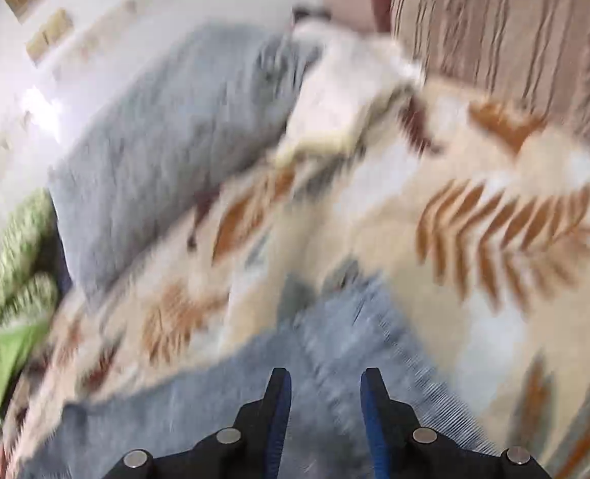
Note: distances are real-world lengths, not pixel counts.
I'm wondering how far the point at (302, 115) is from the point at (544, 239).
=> 36.8 centimeters
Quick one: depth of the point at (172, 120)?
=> 49.4 centimeters
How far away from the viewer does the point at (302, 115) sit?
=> 44.5 centimeters
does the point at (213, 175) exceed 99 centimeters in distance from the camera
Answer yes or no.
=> no
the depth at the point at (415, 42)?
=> 46.4 centimeters
